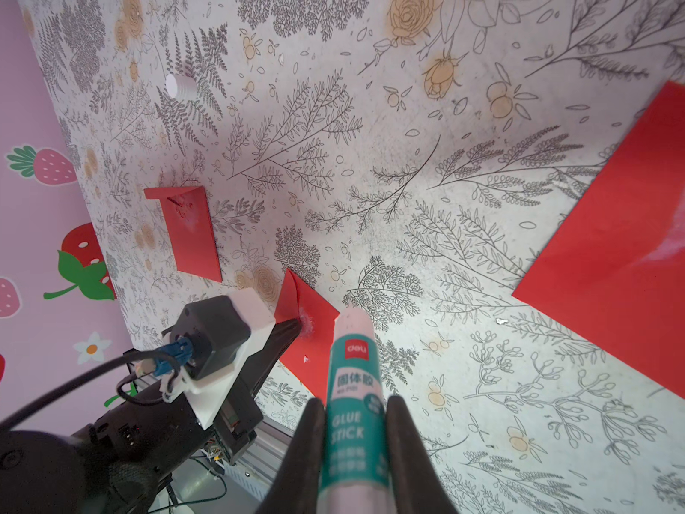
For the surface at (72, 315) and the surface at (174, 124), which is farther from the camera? The surface at (72, 315).
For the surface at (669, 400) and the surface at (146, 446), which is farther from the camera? The surface at (146, 446).
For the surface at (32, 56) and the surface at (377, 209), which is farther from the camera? The surface at (32, 56).
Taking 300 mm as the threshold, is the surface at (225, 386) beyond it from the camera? nope
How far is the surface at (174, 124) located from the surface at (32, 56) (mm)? Estimated: 508 mm.
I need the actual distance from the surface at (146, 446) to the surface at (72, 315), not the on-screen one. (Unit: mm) Straight line: 617 mm.
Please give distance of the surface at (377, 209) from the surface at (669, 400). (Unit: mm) Approximately 189 mm.
